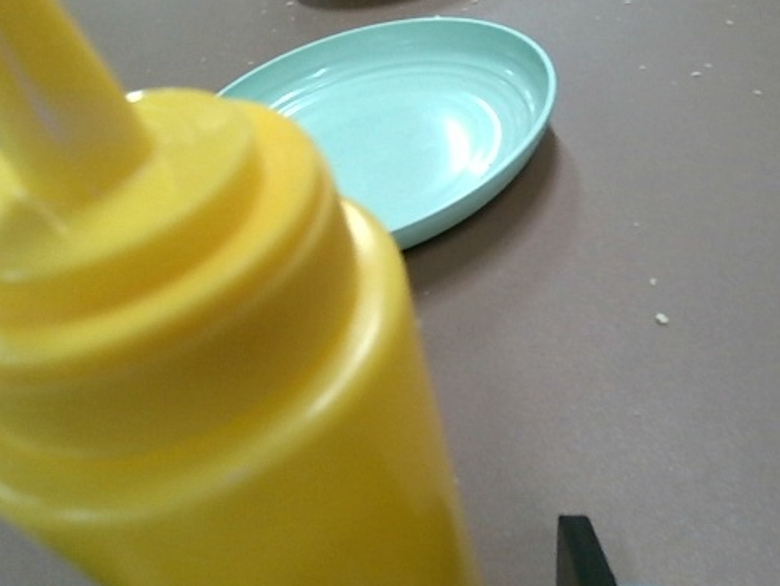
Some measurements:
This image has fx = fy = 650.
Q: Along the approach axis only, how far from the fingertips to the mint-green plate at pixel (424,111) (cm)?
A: Approximately 19.8 cm.
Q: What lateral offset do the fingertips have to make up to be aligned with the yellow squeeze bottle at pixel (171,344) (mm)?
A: My estimate is 14 mm to the left.
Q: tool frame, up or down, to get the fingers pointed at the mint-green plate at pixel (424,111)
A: The gripper should go up.
